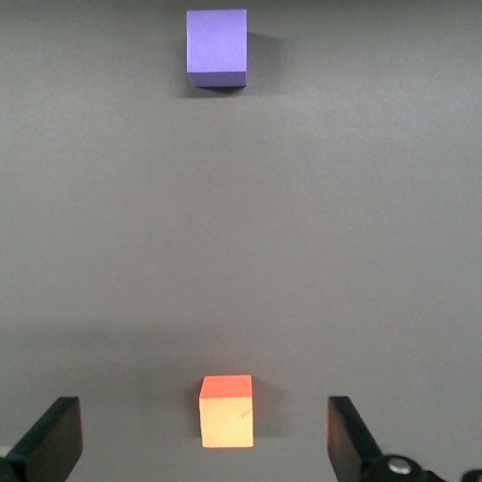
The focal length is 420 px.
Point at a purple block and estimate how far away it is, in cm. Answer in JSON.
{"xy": [217, 48], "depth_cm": 42.4}
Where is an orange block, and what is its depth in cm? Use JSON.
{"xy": [226, 411], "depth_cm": 48.6}
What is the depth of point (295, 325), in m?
0.52
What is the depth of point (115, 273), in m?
0.53
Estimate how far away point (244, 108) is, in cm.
48.9
